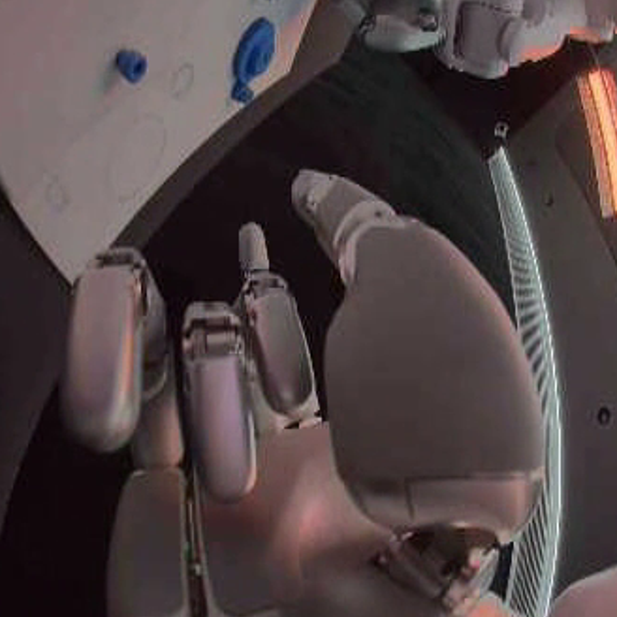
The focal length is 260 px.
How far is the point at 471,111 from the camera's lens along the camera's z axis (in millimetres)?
2116

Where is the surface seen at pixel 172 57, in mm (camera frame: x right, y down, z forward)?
(-102, -141, 132)

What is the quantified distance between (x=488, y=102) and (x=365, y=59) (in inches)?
62.84

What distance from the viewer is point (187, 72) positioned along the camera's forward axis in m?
0.158

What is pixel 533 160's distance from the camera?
165.0cm

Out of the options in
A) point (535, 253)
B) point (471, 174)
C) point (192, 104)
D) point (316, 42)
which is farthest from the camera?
point (471, 174)

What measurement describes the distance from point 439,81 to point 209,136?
295.0 centimetres

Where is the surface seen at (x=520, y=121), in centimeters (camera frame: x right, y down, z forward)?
(234.0, -161.4, 187.8)

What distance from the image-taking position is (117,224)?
19.0 centimetres

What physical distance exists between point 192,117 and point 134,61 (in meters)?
0.140

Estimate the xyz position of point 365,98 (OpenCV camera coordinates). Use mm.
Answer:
(353, -1051, 1347)

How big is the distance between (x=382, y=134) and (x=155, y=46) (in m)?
1.486

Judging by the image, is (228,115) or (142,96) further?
(228,115)

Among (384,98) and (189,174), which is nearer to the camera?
(189,174)

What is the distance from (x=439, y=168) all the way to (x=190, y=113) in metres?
1.832

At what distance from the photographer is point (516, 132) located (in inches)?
77.89

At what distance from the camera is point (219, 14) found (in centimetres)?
14.0

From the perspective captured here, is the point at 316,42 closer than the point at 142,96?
No

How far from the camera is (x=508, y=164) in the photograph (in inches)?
78.03

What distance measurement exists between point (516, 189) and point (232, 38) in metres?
2.670

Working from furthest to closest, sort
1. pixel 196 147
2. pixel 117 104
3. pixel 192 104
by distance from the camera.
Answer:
1. pixel 196 147
2. pixel 192 104
3. pixel 117 104

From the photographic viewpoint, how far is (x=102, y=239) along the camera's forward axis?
0.178m

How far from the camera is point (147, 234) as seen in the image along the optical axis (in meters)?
0.265
